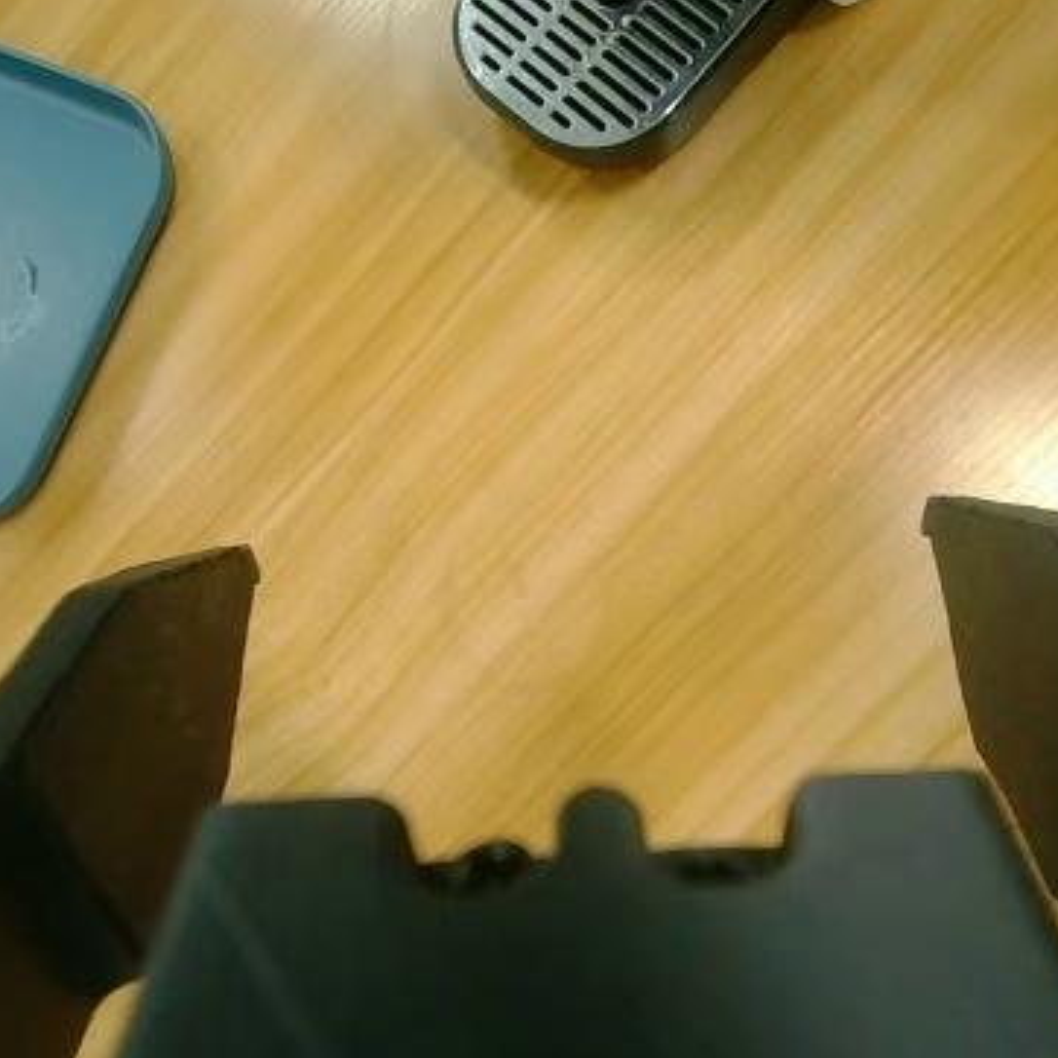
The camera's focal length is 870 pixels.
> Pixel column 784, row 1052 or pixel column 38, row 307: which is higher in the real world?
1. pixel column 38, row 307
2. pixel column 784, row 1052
2
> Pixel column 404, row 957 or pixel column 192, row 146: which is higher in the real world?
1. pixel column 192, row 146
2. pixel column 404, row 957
2
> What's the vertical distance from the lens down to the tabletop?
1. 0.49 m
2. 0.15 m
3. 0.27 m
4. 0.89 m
3
